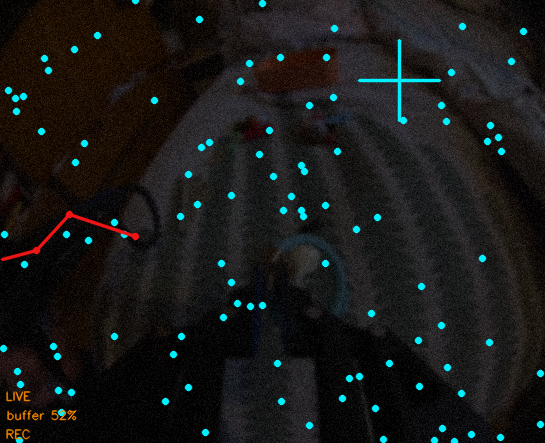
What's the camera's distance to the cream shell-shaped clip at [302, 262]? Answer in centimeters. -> 18.1
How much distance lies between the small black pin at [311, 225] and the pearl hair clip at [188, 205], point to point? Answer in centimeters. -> 18.1
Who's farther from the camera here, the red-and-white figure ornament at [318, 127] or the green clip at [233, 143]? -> green clip
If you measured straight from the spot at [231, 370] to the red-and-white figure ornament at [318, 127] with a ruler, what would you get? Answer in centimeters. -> 31.6
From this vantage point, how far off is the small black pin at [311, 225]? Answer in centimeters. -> 22.0
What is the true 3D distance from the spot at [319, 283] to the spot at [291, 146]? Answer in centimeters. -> 20.8
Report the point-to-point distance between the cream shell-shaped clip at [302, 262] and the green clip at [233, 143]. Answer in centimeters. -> 25.2
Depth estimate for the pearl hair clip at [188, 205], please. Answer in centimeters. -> 29.3
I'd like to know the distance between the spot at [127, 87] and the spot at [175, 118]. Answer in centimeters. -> 44.8
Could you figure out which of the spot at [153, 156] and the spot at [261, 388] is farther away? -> spot at [153, 156]
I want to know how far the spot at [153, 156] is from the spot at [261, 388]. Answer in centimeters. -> 122.5
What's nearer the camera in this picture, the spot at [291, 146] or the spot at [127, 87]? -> spot at [291, 146]
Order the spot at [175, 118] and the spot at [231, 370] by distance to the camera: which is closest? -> spot at [231, 370]
